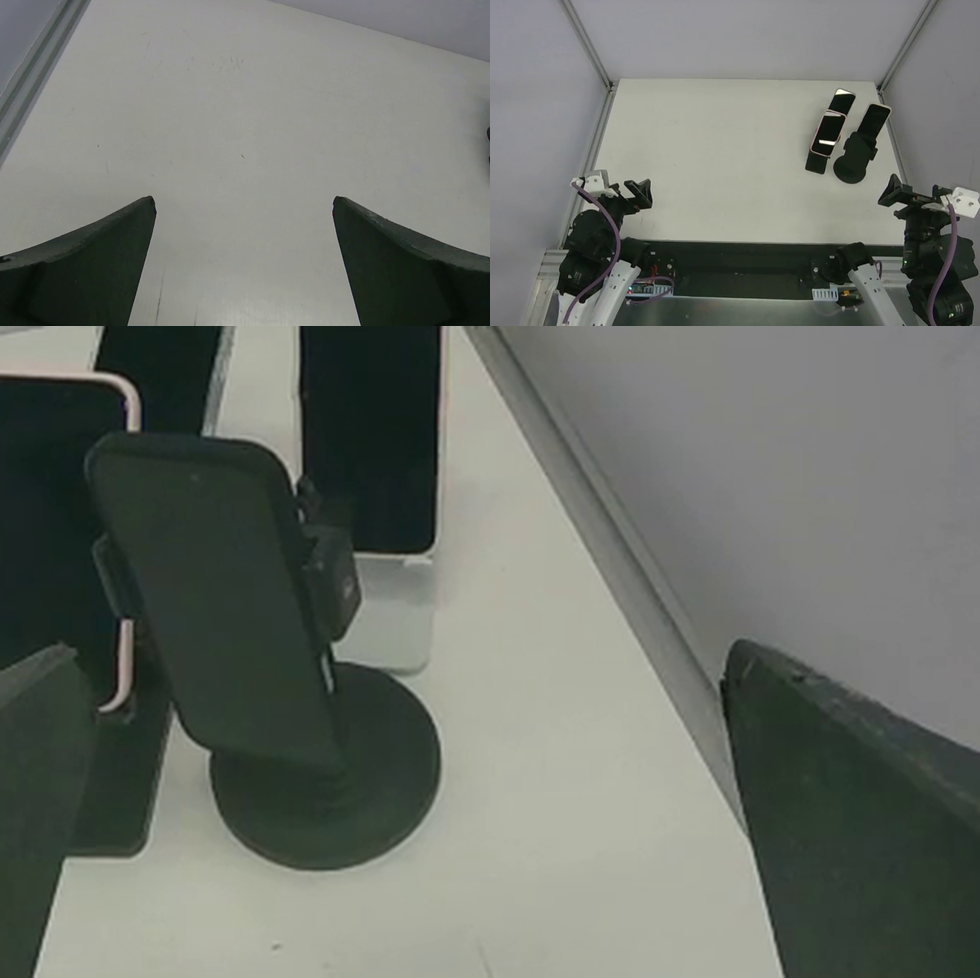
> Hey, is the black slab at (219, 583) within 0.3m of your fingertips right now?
Yes.
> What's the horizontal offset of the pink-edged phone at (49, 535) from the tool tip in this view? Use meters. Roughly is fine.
Left by 0.16m.
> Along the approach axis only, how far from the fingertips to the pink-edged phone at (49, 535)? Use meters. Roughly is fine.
0.22m.
